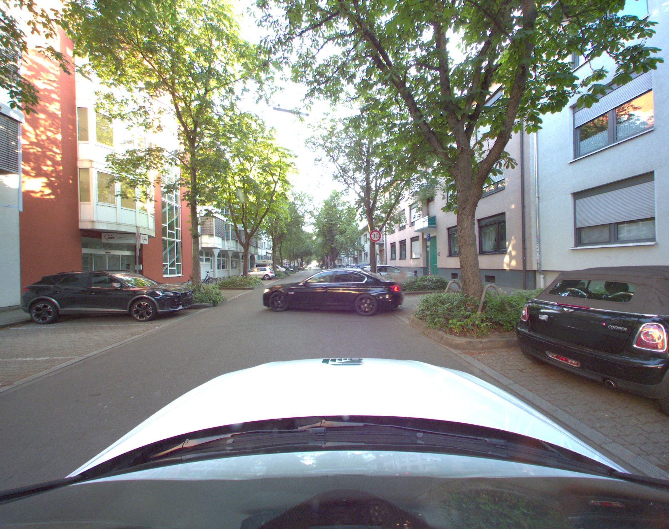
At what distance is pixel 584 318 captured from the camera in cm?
281

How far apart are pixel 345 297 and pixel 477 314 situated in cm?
385

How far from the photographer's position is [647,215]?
6.86 m

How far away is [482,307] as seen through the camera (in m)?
5.68

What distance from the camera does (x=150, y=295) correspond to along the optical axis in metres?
7.63

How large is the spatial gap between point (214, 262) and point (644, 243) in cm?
2989

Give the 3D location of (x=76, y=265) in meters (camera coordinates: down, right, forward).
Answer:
(0.13, -12.17, 11.58)

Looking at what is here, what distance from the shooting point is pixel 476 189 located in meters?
4.84

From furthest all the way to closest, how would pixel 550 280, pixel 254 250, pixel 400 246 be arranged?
pixel 254 250
pixel 400 246
pixel 550 280

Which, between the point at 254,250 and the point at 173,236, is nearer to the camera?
the point at 173,236

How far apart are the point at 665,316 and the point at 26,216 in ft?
55.7

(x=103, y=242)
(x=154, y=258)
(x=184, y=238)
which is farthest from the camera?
(x=184, y=238)

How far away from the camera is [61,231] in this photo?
35.9ft

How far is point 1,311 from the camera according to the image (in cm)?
861

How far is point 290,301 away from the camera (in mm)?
8329

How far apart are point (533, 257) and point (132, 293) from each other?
47.7 ft

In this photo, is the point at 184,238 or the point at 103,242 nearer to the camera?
the point at 103,242

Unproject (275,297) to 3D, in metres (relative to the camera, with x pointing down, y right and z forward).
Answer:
(1.13, -2.13, 8.40)

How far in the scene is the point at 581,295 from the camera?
122 inches

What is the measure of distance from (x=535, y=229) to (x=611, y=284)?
8.98 m

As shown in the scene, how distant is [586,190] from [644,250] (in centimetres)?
258

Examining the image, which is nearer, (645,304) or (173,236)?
(645,304)

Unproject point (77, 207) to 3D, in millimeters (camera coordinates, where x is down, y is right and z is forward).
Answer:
(-2555, -12285, 11732)
